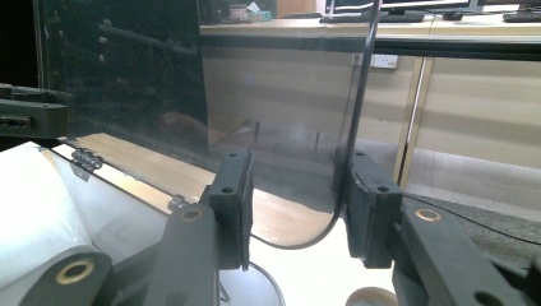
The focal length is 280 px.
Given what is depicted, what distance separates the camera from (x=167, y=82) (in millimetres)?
168

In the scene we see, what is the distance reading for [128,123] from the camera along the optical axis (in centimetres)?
18.9

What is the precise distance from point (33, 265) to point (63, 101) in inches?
5.48

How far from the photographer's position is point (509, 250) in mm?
1034

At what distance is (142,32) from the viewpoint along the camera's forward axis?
16.9cm

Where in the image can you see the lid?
(356, 96)

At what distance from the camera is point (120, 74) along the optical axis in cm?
18.3

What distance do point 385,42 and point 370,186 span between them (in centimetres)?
81.1

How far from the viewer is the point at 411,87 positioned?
110.7cm

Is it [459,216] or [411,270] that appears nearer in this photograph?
[411,270]

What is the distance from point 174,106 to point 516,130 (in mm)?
1276

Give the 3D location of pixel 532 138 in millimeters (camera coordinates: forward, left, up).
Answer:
(994, -947, 51)

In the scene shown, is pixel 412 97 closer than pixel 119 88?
No

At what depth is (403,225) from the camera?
6.9cm

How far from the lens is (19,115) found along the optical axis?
7.14 inches

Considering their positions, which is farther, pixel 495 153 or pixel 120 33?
pixel 495 153

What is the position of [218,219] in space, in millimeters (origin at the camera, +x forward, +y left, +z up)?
(74, 14, -18)

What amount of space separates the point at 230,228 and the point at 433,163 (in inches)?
63.58
